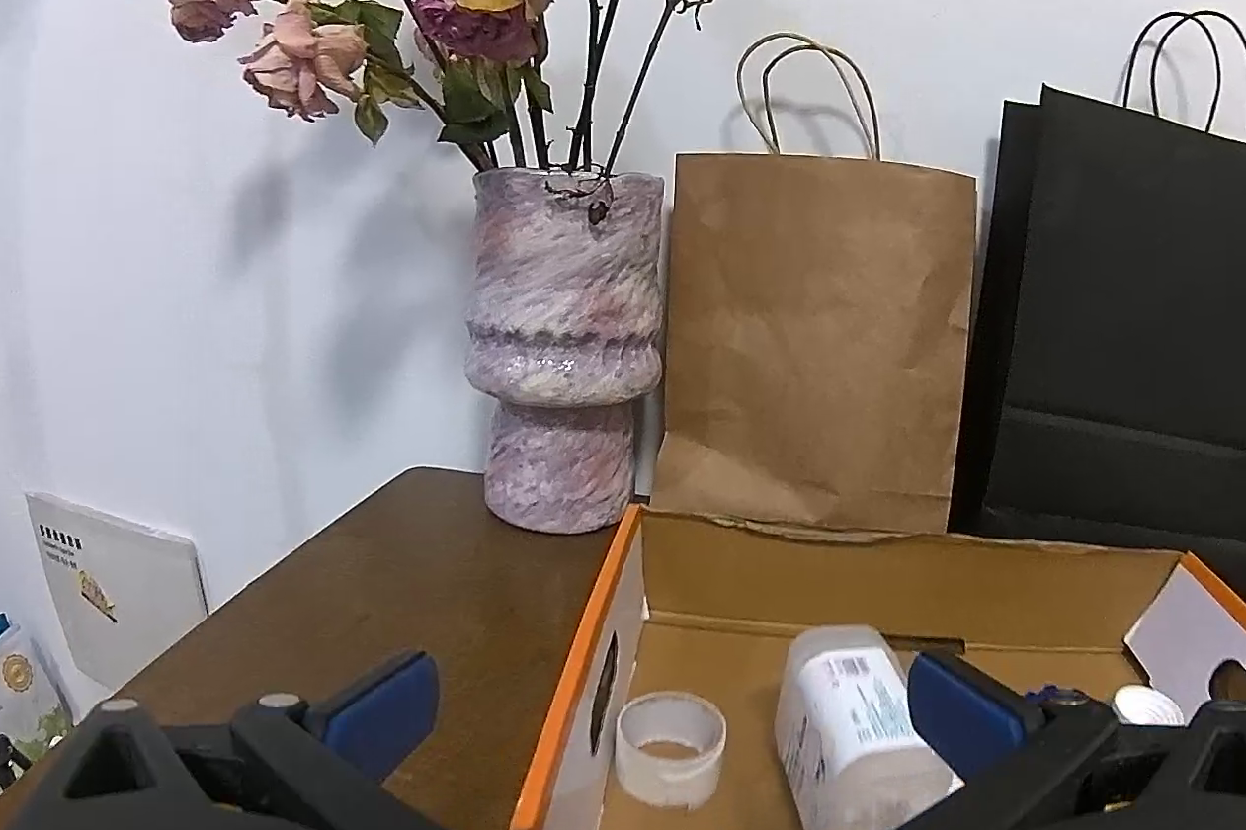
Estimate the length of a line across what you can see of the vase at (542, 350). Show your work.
Physical size ≈ 12.4 cm
Endpoints: (469, 347), (659, 355)
Apparent size = √((659 − 469)² + (355 − 347)²) = 190 px
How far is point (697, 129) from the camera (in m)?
0.496
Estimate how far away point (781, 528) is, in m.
0.376
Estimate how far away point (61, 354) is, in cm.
69.4
